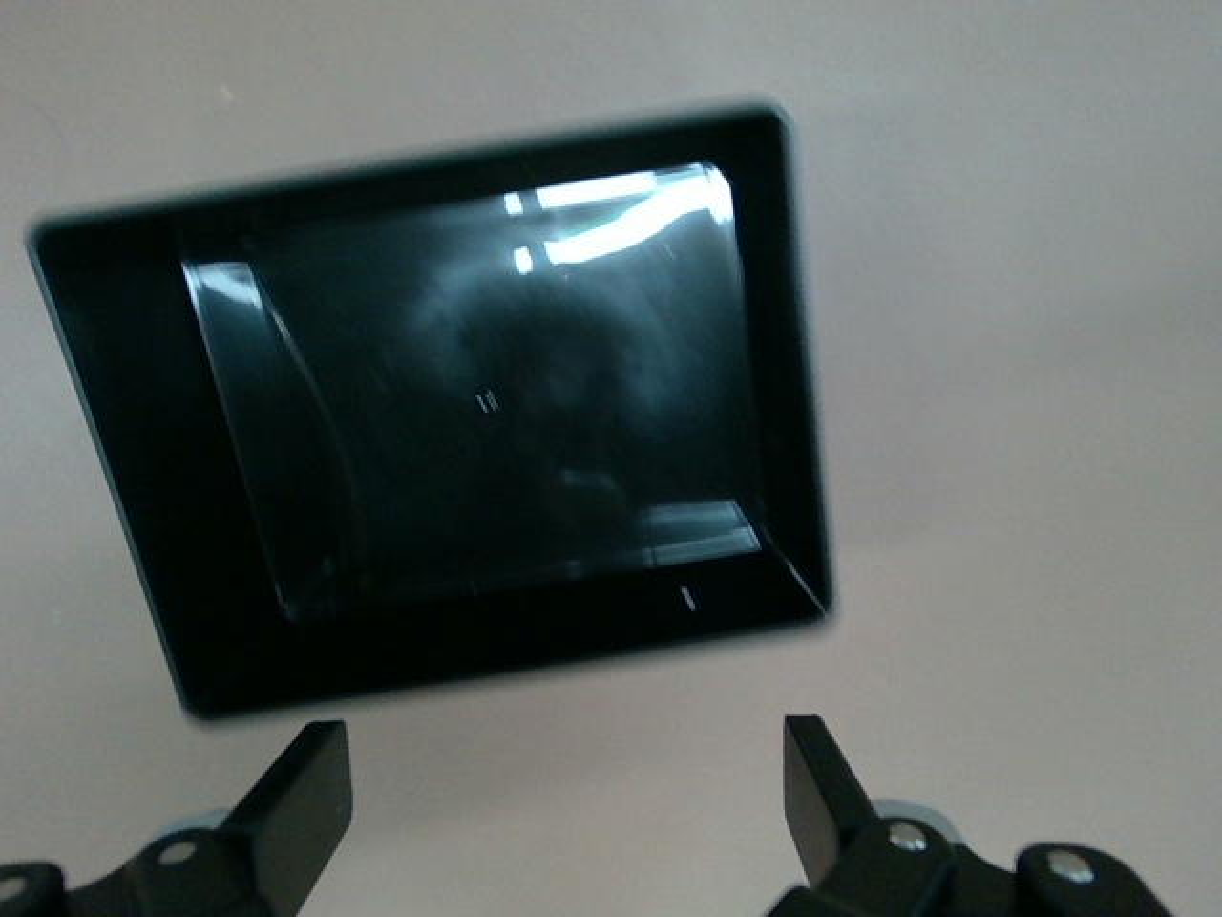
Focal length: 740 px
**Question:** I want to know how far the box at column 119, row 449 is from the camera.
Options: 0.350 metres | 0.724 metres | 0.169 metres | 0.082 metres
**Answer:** 0.350 metres

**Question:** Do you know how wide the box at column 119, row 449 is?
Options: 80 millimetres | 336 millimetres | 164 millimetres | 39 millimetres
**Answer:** 336 millimetres

